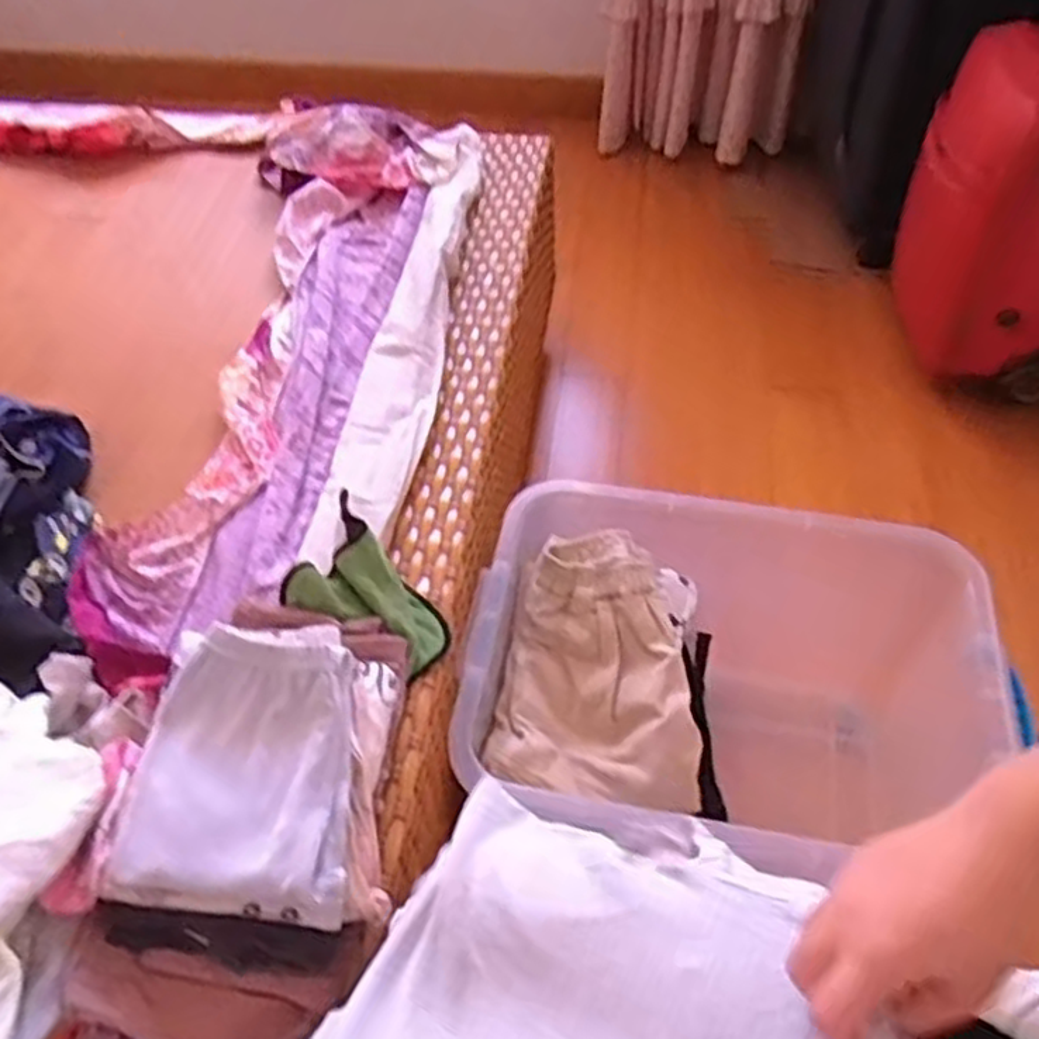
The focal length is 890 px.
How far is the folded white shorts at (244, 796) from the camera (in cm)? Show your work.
Endpoints: (223, 624), (223, 914)
Actual size ≈ 21.6 cm
Size in the image = 914 − 624 = 290 px
Distance from the camera = focal length × actual size / size in the image = 890 × 21.6 / 290 = 66.3 cm
